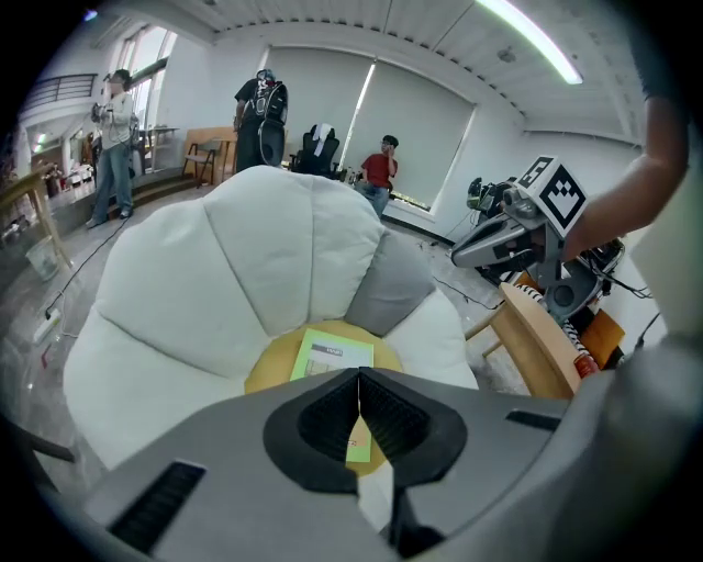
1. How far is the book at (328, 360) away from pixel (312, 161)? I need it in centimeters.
257.0
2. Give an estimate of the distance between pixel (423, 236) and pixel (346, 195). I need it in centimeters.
252.2
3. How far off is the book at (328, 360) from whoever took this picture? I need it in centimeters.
29.8
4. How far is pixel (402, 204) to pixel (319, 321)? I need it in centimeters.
259.3
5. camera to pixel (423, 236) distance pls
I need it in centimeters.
256.5
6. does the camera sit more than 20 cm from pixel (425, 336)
Yes.
